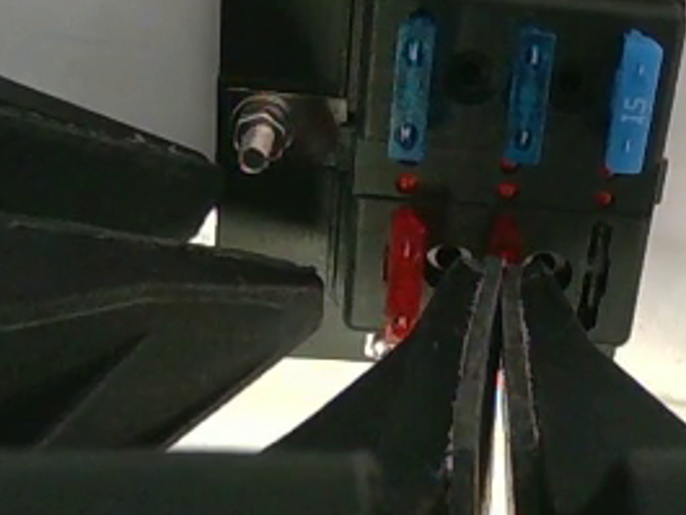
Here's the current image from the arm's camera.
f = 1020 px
Assess if point (x=498, y=151) is at a larger distance from the camera than point (x=208, y=146). Return a boolean. False
Determine whether point (x=223, y=433) or point (x=423, y=55) is closer to the camera. Point (x=423, y=55).
Assess if point (x=521, y=392) is at a larger distance from the camera than point (x=552, y=27). Return a boolean. False
Work out how far point (x=156, y=389) is from the camera's viewpoint. 12.4 centimeters.
From point (x=208, y=146), how far is point (x=156, y=389)? 5.6 centimeters.
